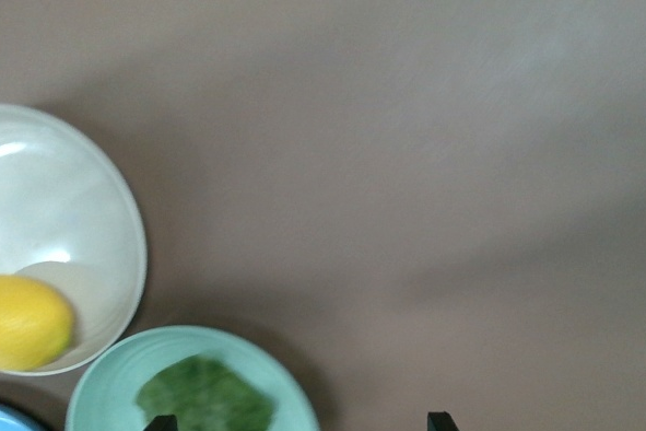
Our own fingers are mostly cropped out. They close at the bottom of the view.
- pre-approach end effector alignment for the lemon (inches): left: 7.9; up: 0.3
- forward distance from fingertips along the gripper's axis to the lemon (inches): 5.1
